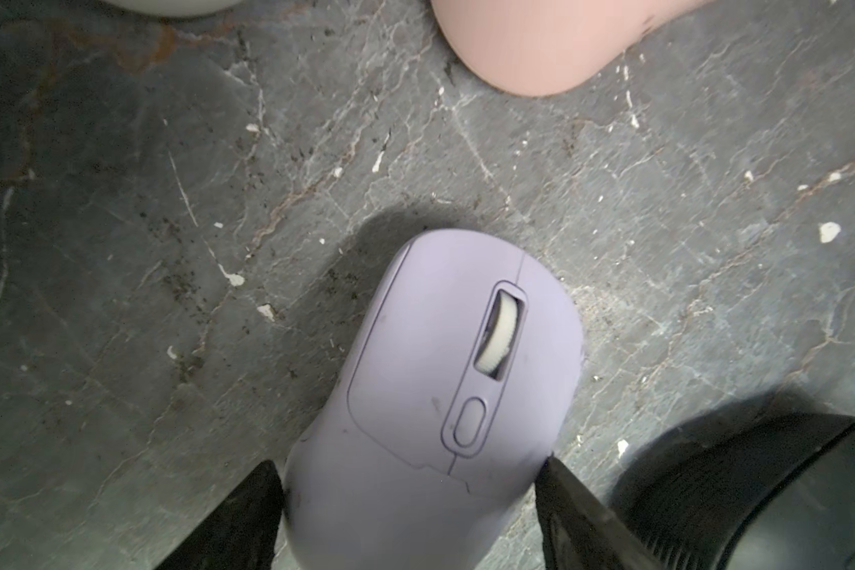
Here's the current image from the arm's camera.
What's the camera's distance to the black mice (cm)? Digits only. 9.8
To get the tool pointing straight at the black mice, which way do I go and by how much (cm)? 10.1 to the right / 1.1 down
